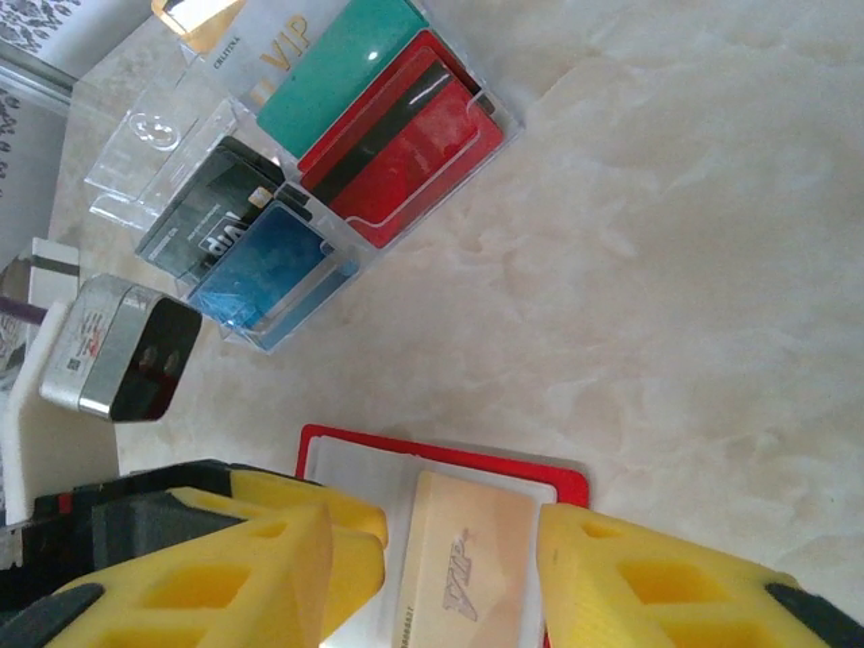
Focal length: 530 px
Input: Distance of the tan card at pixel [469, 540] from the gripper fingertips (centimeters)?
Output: About 13 cm
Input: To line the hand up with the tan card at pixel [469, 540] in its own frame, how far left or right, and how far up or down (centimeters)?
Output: Right 1 cm / down 10 cm
